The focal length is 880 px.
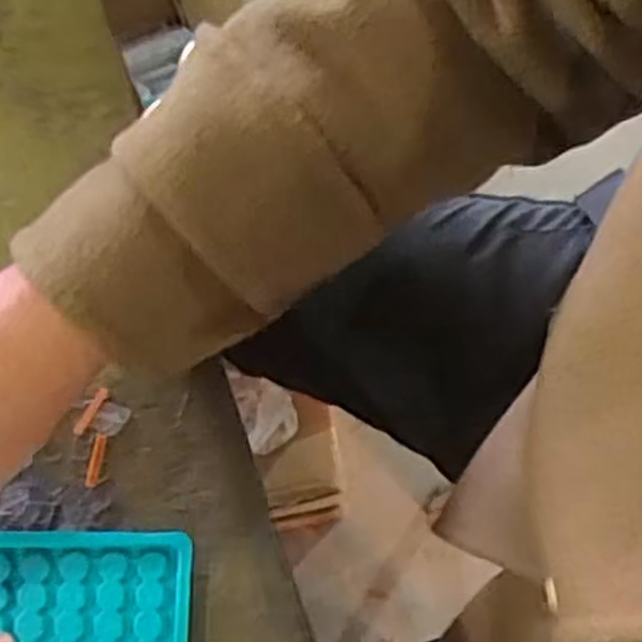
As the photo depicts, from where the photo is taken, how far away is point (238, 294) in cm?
29.6

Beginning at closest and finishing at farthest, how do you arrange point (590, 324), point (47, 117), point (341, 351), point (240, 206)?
point (590, 324) → point (240, 206) → point (47, 117) → point (341, 351)

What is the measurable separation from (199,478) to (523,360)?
19.9 centimetres

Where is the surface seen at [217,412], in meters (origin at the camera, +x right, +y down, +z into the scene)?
(-0.044, 0.040, 0.375)

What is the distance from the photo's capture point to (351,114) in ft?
0.941

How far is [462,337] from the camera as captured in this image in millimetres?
475

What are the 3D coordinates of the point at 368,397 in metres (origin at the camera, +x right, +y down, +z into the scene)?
(0.028, 0.045, 0.500)

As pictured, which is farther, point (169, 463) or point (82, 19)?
point (82, 19)

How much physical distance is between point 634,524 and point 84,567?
0.219m

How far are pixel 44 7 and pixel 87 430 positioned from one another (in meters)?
0.210

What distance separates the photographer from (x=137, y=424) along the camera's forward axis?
37.2cm

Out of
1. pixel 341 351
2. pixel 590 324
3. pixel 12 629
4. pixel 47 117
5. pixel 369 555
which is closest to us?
pixel 590 324

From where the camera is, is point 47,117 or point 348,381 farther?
point 348,381

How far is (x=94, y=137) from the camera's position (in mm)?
415

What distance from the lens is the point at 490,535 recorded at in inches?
16.00

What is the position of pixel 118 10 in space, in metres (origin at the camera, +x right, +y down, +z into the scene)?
(-0.235, -0.362, 1.073)

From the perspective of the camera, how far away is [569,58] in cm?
29.6

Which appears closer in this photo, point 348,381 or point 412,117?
point 412,117

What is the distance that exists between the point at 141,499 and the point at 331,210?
149mm

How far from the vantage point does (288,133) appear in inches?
10.94

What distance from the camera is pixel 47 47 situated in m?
0.433

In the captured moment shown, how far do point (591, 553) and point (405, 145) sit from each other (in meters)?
0.144

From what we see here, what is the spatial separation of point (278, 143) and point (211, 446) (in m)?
0.145
